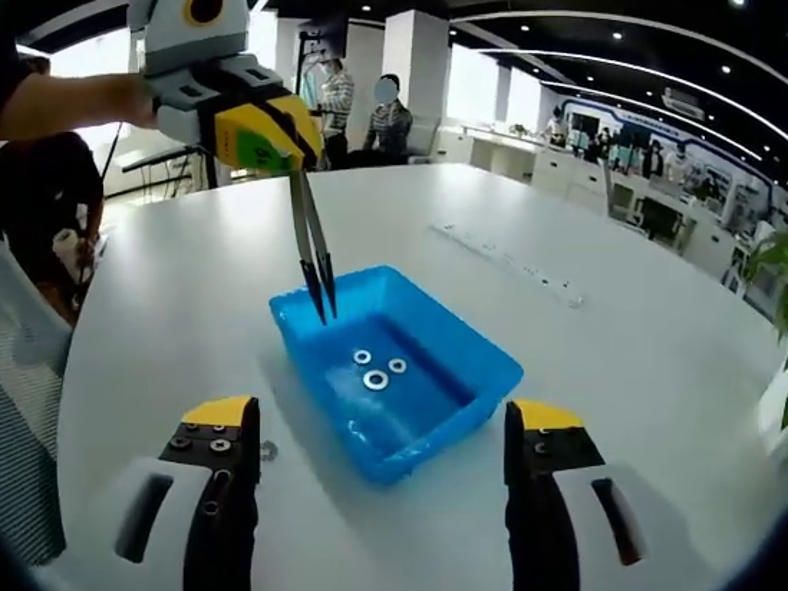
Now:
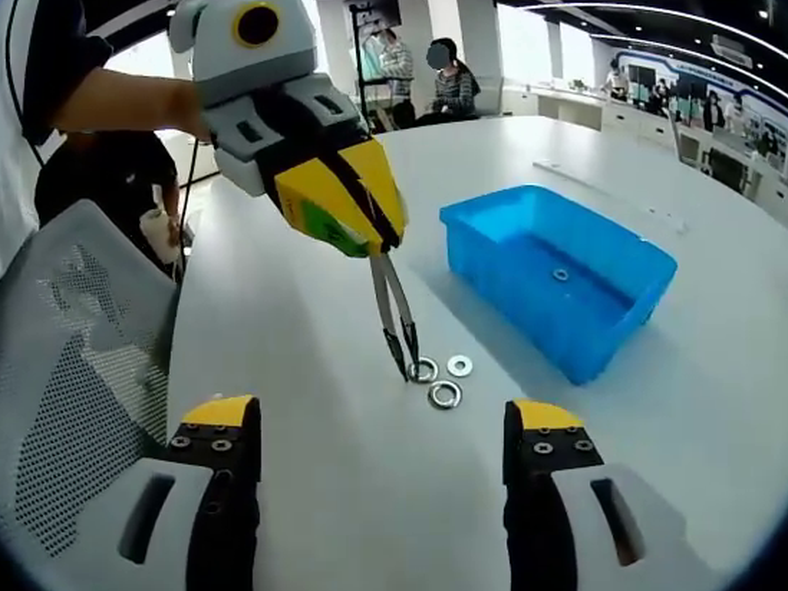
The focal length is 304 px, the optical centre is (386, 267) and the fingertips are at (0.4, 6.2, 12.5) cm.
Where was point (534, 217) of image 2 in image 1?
[385, 300]
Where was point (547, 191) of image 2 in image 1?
[400, 276]
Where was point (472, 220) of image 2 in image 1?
[300, 312]
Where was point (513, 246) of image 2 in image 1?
[351, 332]
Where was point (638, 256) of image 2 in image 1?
[479, 357]
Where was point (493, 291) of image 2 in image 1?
[308, 384]
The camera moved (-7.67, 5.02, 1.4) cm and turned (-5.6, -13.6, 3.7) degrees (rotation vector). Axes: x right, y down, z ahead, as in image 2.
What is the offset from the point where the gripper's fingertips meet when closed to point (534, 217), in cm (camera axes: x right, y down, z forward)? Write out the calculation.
In image 1: (385, 300)
Lens distortion: too large to triangulate
Depth by eye ≈ 27.9 cm
Right of the camera ≈ 15.1 cm
Down from the camera ≈ -5.1 cm
Offset = (right, down, depth) - fingertips = (15.1, -5.1, 27.9) - (0.4, 6.2, 12.5) = (14.7, -11.3, 15.4) cm
Between the fingers? no
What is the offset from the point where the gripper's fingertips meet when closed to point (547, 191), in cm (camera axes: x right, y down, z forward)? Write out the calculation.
In image 1: (400, 276)
Lens distortion: too large to triangulate
Depth by eye ≈ 25.7 cm
Right of the camera ≈ 15.6 cm
Down from the camera ≈ -7.4 cm
Offset = (right, down, depth) - fingertips = (15.6, -7.4, 25.7) - (0.4, 6.2, 12.5) = (15.2, -13.6, 13.2) cm
Between the fingers? no
